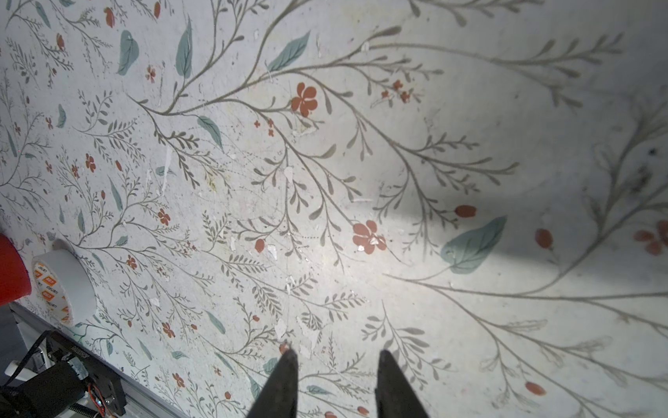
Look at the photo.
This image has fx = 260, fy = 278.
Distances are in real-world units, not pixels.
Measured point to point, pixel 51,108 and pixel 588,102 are 40.3 cm apart.
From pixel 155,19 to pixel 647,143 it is 25.1 cm.
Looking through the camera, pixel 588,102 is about 9.1 cm away.
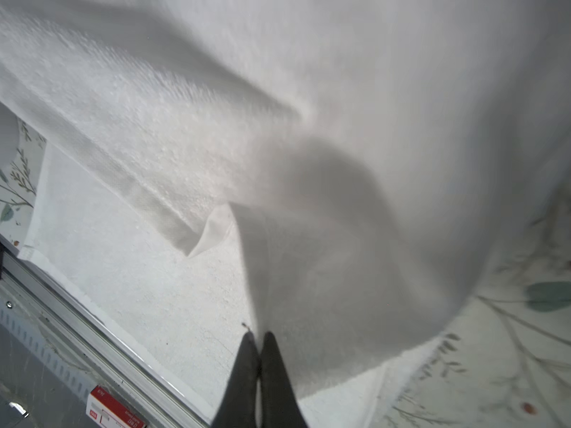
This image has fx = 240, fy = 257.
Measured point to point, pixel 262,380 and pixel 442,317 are 13.9 cm apart.
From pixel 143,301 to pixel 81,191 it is 11.4 cm.
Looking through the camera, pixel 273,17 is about 12.8 cm away.
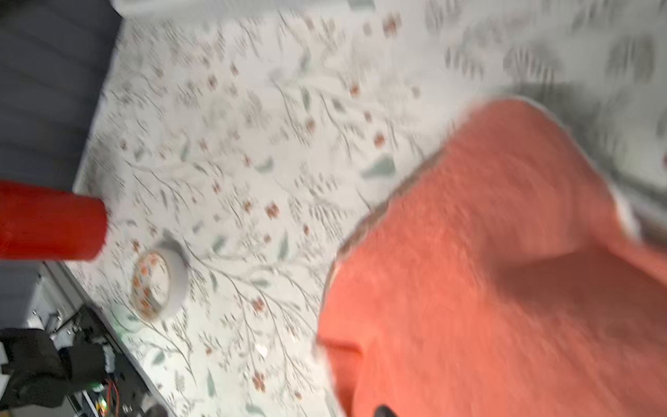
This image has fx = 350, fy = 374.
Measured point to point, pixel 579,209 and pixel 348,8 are 26.6 cm apart.
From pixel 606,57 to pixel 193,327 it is 43.9 cm.
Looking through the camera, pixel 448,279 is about 23.7 cm away.
